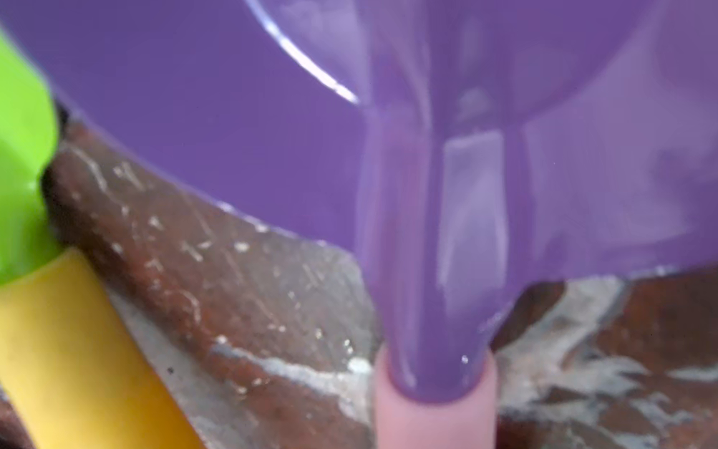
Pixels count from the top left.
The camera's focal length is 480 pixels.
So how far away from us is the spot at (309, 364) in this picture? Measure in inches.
3.6 inches
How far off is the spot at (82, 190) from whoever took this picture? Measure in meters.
0.082 meters
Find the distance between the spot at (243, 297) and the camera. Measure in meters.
0.086 meters
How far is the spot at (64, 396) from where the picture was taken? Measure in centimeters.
8.4 centimeters
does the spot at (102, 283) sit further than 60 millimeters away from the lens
yes
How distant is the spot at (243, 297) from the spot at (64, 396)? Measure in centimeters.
2.9 centimeters
